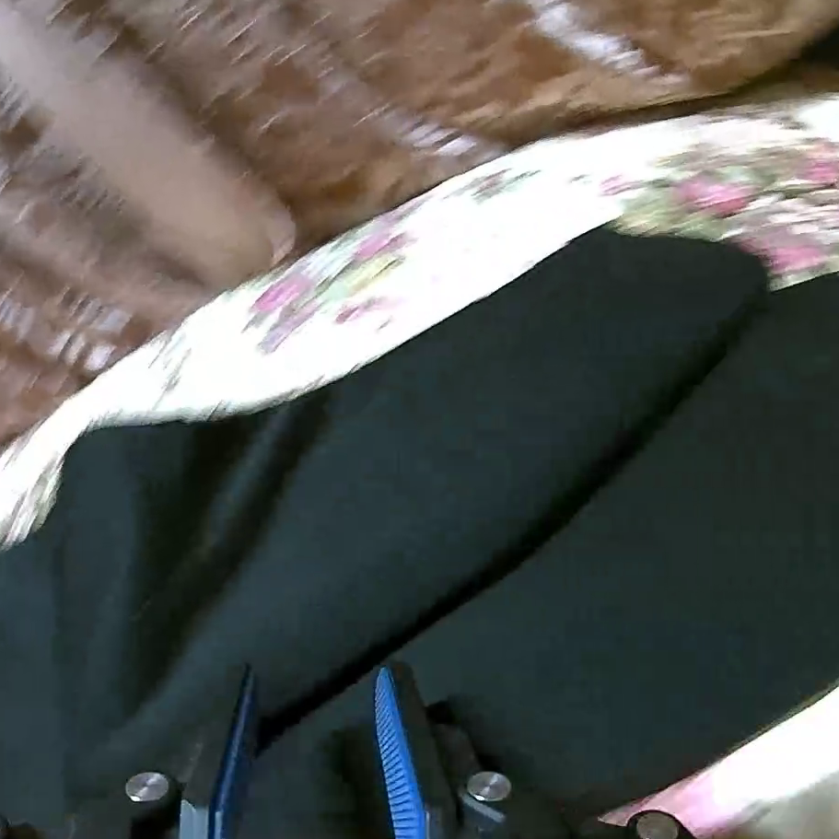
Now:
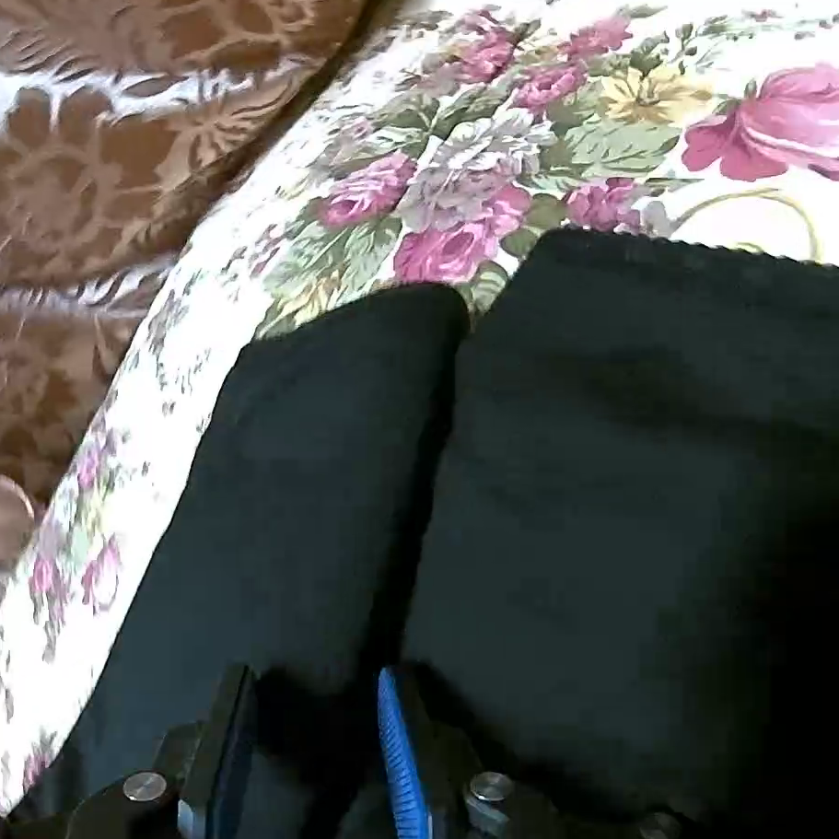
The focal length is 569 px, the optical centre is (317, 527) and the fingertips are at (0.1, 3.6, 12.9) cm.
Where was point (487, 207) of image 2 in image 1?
[795, 249]
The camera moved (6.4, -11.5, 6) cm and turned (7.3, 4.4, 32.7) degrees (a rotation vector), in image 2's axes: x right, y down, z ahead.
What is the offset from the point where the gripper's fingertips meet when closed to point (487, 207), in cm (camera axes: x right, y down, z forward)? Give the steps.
In image 1: (795, 249)
Lens distortion: too large to triangulate
Depth by eye ≈ 17.0 cm
Right of the camera ≈ 6.0 cm
Down from the camera ≈ -11.2 cm
From the fingertips = (right, down, depth) - fingertips = (6.0, -11.2, 17.0) - (0.1, 3.6, 12.9) = (5.9, -14.8, 4.1) cm
Between the fingers? no
